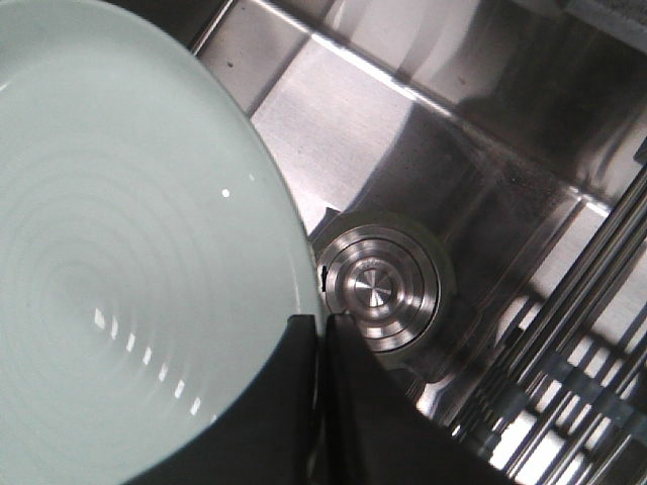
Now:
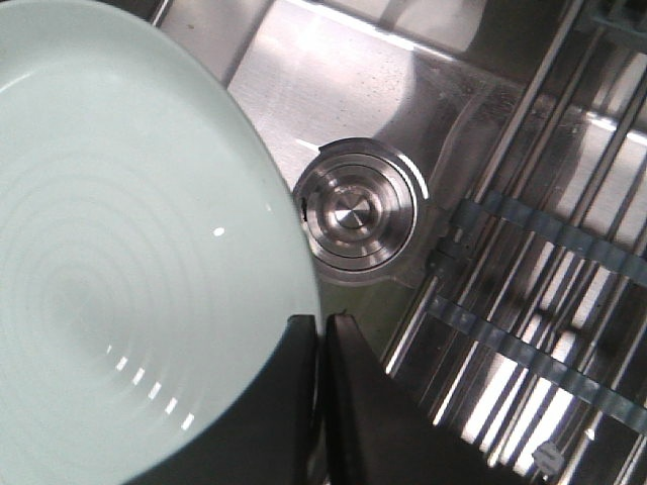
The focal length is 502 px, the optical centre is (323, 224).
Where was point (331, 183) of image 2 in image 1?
[354, 255]
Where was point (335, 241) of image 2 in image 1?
hidden
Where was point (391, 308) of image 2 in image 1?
hidden
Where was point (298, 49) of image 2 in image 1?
[339, 106]
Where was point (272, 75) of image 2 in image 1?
[308, 130]
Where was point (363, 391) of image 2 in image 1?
on the gripper
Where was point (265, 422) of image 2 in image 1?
on the gripper
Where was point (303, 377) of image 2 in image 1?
on the gripper
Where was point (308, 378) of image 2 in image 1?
on the gripper
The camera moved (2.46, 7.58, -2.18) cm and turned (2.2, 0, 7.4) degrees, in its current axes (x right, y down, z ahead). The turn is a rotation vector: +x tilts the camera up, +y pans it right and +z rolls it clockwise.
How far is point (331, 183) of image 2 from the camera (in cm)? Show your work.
Match in image 1: (354, 255)
Lens distortion: small
With the camera's turn undone = (354, 255) rotated by (-2.2, 0, -7.4) degrees = (359, 270)
Parallax in y = 270 - 183 = 87 px
Pixels from centre = 270 - 224 = 46 px
Depth = (focal length · move down - pixels from centre · move ahead) / parallax = (502 · 7.58 - 46 · (-2.18)) / 87 = (3805.16 - (-100.28)) / 87 = 3905.44 / 87 = 44.9 cm
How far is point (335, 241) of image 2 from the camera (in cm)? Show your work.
Match in image 1: hidden, so can't triangulate
Depth by eye ≈ 44.3 cm
